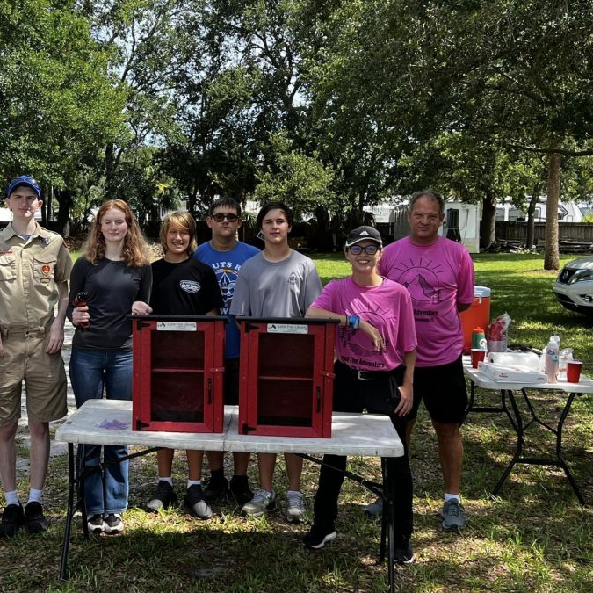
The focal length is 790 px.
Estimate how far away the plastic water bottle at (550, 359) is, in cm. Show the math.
Endpoints: (552, 335), (551, 383)
True size: about 30.6 cm
Apparent size = sqrt((552 - 551)^2 + (383 - 335)^2) = 48 px
Distance = focal length * true size / apparent size = 790 * 30.6 / 48 = 503.6 cm
